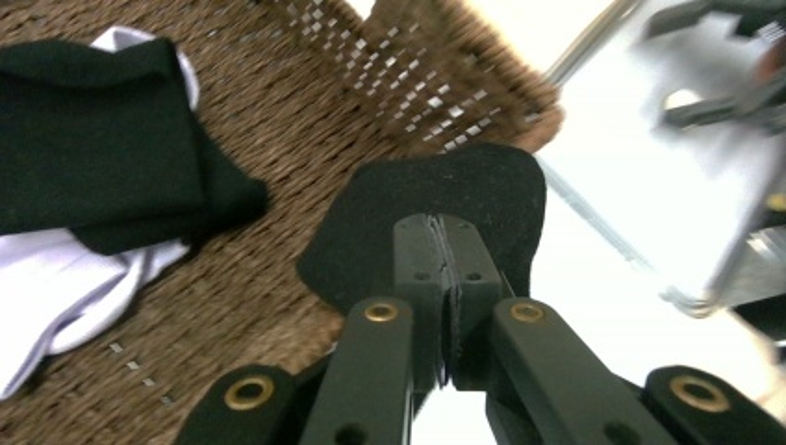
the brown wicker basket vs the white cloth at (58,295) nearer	the white cloth
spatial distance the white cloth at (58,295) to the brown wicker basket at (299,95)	16.0 centimeters
